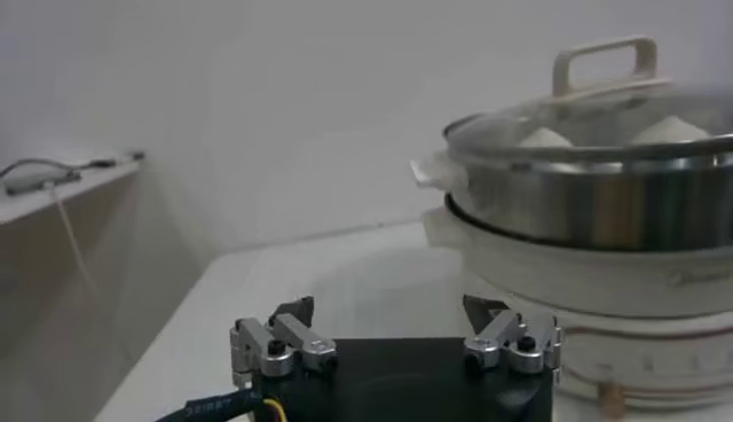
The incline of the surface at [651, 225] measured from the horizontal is 87 deg.
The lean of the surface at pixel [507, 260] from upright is 8 deg.
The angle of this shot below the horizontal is 19 deg.
